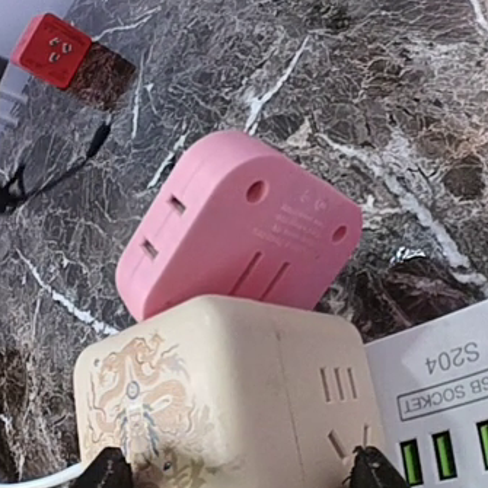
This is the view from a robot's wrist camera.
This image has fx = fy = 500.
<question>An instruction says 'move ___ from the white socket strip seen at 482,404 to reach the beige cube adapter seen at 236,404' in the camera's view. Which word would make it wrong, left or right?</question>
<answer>Right.</answer>
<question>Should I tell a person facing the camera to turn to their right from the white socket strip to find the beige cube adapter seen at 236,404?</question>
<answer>Yes.</answer>
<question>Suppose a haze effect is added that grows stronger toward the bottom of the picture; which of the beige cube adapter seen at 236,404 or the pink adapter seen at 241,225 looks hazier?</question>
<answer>The beige cube adapter.</answer>
